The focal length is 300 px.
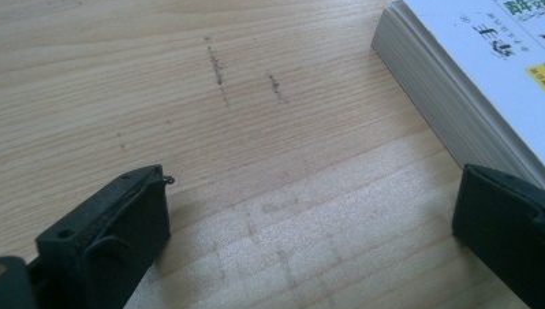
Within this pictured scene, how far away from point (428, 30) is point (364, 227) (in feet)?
0.235

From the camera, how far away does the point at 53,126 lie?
119 millimetres

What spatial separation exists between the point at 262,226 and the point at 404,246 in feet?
0.152

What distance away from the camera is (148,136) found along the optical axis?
0.115 meters

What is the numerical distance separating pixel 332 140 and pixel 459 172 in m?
0.047

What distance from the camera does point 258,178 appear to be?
10.6 centimetres

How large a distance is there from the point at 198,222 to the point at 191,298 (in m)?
0.023

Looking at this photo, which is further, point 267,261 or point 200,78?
point 200,78

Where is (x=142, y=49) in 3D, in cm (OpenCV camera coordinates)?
(-5.9, -4.8, 13.6)

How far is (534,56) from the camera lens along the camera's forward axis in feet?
0.329

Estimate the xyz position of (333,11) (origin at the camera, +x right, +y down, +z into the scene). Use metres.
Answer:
(0.030, -0.070, 0.145)

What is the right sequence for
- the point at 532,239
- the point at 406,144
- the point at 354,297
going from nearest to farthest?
the point at 532,239 → the point at 354,297 → the point at 406,144

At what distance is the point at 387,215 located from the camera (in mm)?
98

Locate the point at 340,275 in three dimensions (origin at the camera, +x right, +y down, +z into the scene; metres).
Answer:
(0.021, 0.037, 0.090)

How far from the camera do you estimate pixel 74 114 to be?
0.121 m

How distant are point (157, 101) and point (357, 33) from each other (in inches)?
3.71

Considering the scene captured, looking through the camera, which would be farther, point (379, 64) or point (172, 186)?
point (379, 64)

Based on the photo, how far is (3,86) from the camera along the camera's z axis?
129 mm

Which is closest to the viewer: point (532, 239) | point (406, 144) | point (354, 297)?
point (532, 239)

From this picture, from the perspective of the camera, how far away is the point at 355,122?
0.116 m

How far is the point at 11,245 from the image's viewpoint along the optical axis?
0.321ft

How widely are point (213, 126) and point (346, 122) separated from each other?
5.2 centimetres

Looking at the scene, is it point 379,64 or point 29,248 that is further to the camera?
point 379,64
